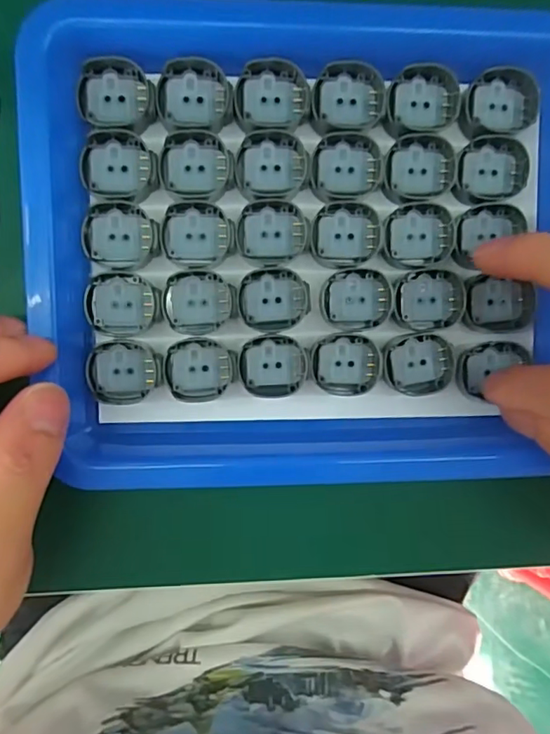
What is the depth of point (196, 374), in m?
0.21
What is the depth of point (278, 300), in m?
0.21
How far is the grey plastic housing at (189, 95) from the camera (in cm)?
20.1
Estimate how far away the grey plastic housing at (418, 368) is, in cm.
21.7
